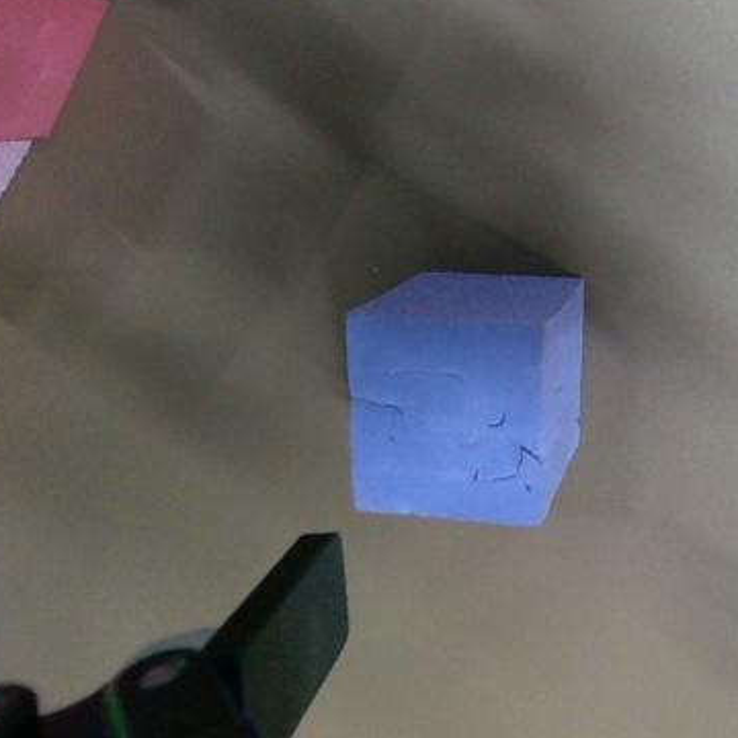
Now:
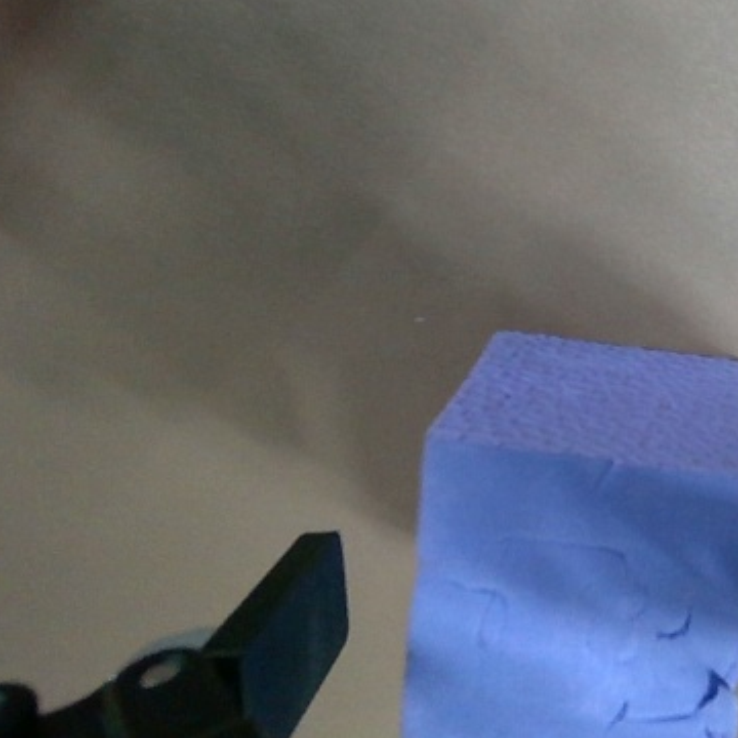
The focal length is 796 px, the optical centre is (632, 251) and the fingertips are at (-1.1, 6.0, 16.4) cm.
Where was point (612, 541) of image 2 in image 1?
[455, 369]
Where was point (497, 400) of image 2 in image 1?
[398, 299]
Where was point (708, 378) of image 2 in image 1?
[547, 285]
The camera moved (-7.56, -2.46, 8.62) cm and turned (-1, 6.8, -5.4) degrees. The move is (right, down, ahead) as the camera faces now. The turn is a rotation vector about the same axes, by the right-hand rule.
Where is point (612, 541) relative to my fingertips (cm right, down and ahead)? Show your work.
Same point in image 1: (455, 369)
Lens distortion: small
With the camera's turn undone = (455, 369) rotated by (1, -6.8, 5.4) degrees = (343, 336)
Disparity in x = 343 - 612 = -269 px
Pixels from centre = 343 - 632 = -289 px
Depth = (focal length * move right - pixels from centre * move ahead) / disparity = (796 * (-7.56) - (-289) * 8.62) / (-269) = (-6017.76 - (-2491.18)) / (-269) = -3526.58 / (-269) = 13.1 cm
Right of the camera = (x - centre x) * depth / focal length = (612 - 632) * 13.1 / 796 = -0.3 cm
Down from the camera = (y - centre y) * depth / focal length = (541 - 251) * 13.1 / 796 = 4.8 cm
From the fingertips = (right, down, depth) - fingertips = (-0.3, 4.8, 13.1) - (-1.1, 6.0, 16.4) = (0.8, -1.2, -3.3) cm
Between the fingers? maybe
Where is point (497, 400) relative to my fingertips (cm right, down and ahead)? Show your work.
Same point in image 1: (398, 299)
Lens distortion: small
With the camera's turn undone = (398, 299) rotated by (1, -6.8, 5.4) degrees = (288, 259)
Disparity in x = 288 - 497 = -209 px
Pixels from centre = 288 - 632 = -344 px
Depth = (focal length * move right - pixels from centre * move ahead) / disparity = (796 * (-7.56) - (-344) * 8.62) / (-209) = (-6017.76 - (-2965.28)) / (-209) = -3052.48 / (-209) = 14.6 cm
Right of the camera = (x - centre x) * depth / focal length = (497 - 632) * 14.6 / 796 = -2.5 cm
Down from the camera = (y - centre y) * depth / focal length = (400 - 251) * 14.6 / 796 = 2.7 cm
From the fingertips = (right, down, depth) - fingertips = (-2.5, 2.7, 14.6) - (-1.1, 6.0, 16.4) = (-1.4, -3.3, -1.8) cm
Between the fingers? no
